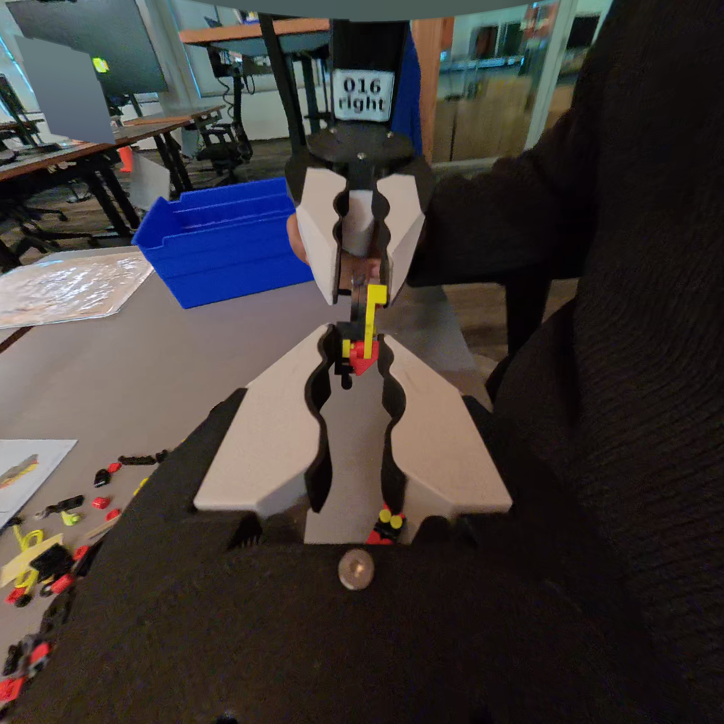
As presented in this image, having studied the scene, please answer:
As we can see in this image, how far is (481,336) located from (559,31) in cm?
322.2

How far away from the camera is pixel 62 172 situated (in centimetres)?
187.1

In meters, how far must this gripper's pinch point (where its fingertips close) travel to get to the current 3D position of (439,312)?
0.26

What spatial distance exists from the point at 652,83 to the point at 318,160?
18.1 cm

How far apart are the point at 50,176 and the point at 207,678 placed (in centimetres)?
278.9

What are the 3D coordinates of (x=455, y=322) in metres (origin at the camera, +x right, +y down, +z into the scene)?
(0.113, -0.048, 0.366)

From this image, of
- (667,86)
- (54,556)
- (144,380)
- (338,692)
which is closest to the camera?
(338,692)

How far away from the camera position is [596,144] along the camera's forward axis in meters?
0.23

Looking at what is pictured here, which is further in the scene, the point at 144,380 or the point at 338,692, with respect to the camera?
the point at 144,380

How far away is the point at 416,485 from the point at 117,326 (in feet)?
1.62

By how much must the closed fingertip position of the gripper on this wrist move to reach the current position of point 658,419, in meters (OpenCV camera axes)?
(0.152, 0.044, 0.003)

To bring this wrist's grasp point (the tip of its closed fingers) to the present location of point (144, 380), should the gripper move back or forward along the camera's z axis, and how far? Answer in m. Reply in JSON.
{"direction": "forward", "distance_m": 0.180}

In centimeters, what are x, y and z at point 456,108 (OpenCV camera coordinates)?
(106.7, -286.1, 343.2)

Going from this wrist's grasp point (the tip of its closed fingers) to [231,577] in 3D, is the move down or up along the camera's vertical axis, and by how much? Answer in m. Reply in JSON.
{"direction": "down", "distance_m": 0.049}

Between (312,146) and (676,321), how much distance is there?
0.23m

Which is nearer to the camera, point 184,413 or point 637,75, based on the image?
point 637,75

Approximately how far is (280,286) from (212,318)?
0.11 metres

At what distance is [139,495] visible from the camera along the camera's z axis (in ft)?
0.21

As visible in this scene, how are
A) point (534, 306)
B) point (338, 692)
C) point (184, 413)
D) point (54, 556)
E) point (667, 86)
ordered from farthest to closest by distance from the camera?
1. point (534, 306)
2. point (184, 413)
3. point (54, 556)
4. point (667, 86)
5. point (338, 692)

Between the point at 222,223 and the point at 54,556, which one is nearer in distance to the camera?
the point at 54,556

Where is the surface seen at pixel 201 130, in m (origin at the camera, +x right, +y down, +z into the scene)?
(-1.791, -2.593, 3.399)

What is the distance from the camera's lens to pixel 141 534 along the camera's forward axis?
0.06m

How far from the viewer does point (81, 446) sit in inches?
10.85

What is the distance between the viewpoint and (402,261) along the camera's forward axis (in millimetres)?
154

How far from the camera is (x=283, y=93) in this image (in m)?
1.27

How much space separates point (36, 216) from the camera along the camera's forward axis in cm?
290.6

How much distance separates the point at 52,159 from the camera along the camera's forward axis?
1.68m
